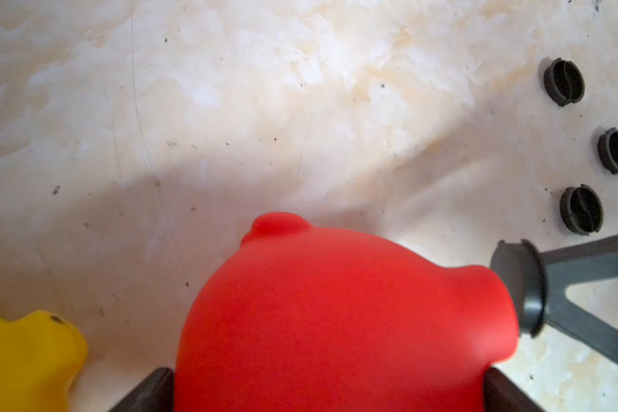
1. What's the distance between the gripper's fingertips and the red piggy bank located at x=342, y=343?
The fingertips are 1.2 in from the red piggy bank located at x=342, y=343.
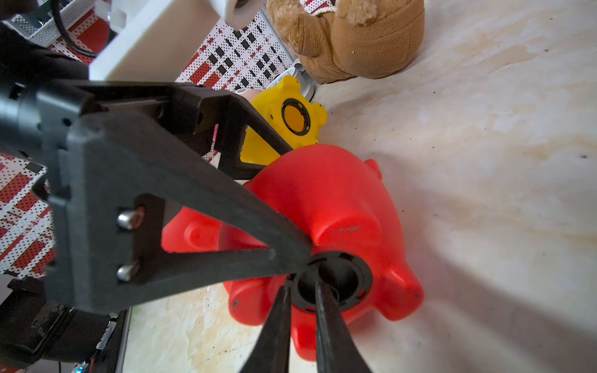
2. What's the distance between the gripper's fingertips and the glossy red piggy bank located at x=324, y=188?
The fingertips are 2.0 in from the glossy red piggy bank located at x=324, y=188.
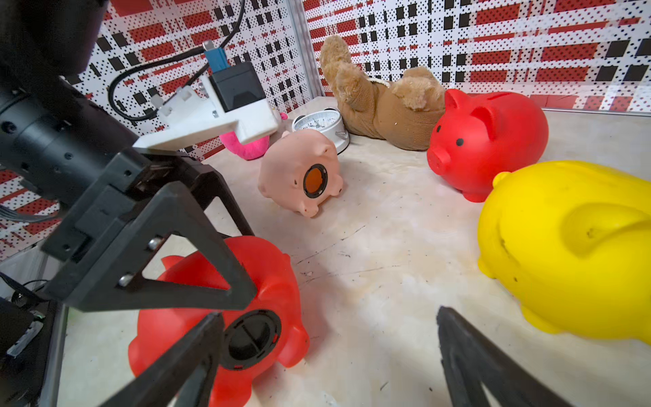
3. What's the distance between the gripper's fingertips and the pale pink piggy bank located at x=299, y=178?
The fingertips are 8.1 in from the pale pink piggy bank located at x=299, y=178.
